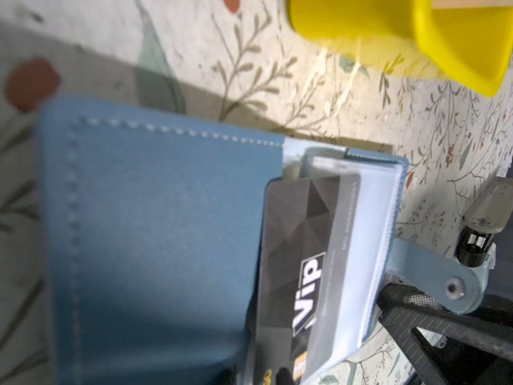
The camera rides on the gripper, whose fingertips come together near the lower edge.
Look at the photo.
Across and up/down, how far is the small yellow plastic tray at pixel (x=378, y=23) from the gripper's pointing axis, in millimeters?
It's 28 millimeters to the right and 98 millimeters up.
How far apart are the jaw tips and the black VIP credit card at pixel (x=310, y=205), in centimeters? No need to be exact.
It measures 6 centimeters.
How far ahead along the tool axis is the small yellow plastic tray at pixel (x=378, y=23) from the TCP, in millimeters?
12 millimeters more.
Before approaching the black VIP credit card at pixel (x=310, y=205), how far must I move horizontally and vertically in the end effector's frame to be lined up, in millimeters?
The sideways and vertical offset from the gripper's axis to the black VIP credit card at pixel (x=310, y=205) is 20 millimeters to the right and 51 millimeters up.
